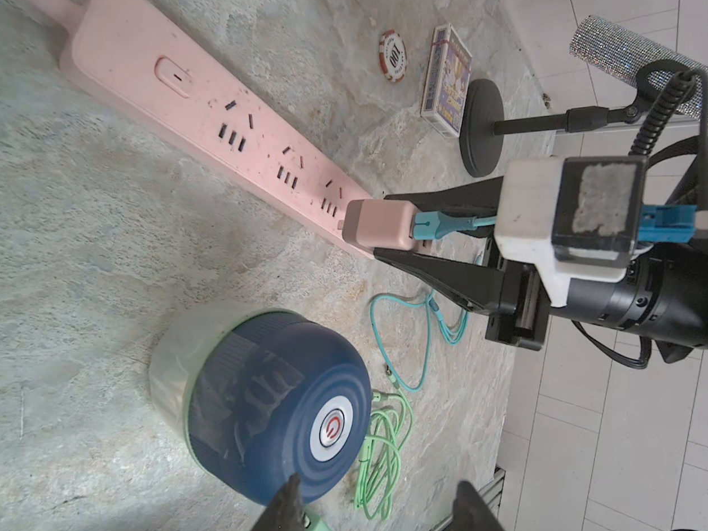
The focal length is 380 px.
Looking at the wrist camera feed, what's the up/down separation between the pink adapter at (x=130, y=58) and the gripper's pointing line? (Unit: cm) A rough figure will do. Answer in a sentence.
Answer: In the gripper frame, the vertical correction needed to align with the pink adapter at (x=130, y=58) is 9 centimeters up.
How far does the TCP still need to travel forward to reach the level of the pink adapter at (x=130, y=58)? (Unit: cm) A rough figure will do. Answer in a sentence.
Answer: The forward offset of the pink adapter at (x=130, y=58) from the gripper's fingertips along the gripper's pointing direction is 14 centimeters.
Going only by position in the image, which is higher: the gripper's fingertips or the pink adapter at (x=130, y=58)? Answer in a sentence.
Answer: In the image, the pink adapter at (x=130, y=58) appears higher than the gripper's fingertips.
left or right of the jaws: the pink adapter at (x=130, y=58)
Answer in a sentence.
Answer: In the photo, the pink adapter at (x=130, y=58) is found to the left of the gripper.
